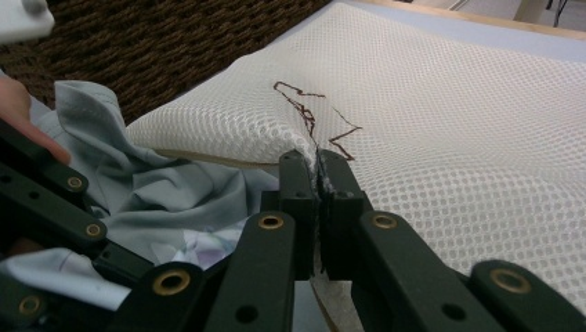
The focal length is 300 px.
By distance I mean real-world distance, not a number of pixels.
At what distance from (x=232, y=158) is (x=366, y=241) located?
8.2 cm

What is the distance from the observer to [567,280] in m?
0.103

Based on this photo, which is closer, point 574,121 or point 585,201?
point 585,201

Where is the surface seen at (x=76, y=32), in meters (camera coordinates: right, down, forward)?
(-0.147, -0.091, 0.203)

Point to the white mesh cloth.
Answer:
[441, 118]

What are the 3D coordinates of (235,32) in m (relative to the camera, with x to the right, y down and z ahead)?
(-0.056, -0.132, 0.296)

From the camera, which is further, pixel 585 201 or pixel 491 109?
pixel 491 109

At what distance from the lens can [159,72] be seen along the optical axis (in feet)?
0.843

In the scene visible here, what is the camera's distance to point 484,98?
0.237 m

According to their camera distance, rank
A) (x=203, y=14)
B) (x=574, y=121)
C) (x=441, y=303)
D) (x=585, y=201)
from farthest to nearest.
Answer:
(x=203, y=14) → (x=574, y=121) → (x=585, y=201) → (x=441, y=303)

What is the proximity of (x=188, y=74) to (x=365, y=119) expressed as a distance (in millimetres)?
166

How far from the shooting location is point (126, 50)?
230 mm

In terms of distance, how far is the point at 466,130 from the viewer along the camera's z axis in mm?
217

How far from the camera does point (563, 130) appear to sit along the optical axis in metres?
0.205

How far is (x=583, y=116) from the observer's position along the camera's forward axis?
210 mm

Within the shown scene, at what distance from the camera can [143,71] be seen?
0.809 ft

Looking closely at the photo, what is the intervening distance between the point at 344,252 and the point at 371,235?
1.5 centimetres

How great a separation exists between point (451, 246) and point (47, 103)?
1.156ft
